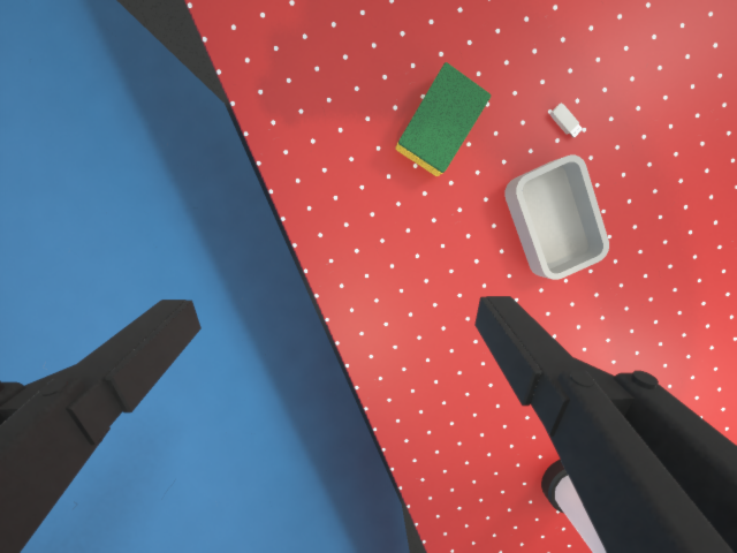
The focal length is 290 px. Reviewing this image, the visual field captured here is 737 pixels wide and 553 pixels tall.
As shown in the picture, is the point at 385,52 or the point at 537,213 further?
the point at 537,213

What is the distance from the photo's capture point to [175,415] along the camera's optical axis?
309mm

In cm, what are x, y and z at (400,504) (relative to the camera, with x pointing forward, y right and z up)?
(122.6, 13.6, -97.8)

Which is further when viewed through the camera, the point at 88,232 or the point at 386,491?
the point at 386,491

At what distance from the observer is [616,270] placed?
412mm

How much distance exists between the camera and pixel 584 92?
1.215ft

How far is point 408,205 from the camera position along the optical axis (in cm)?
38.4

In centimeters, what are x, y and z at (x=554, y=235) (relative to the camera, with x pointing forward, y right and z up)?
(39.6, 25.9, 5.7)

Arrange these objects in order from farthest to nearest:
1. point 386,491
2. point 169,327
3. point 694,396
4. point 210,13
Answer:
point 386,491, point 694,396, point 210,13, point 169,327

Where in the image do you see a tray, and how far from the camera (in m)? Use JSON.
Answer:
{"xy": [557, 218], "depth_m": 0.393}

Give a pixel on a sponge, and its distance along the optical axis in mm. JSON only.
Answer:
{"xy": [442, 120], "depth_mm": 339}

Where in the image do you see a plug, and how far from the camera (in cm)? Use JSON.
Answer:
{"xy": [565, 120], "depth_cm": 36.8}

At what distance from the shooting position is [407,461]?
1.471 feet

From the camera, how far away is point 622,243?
40.6 cm

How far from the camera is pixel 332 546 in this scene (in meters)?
0.527

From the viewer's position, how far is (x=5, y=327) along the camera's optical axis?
201 mm

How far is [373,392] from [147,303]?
314mm

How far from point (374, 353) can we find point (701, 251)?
1.628 feet

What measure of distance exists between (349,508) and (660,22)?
1012 mm

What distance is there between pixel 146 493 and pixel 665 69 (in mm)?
749
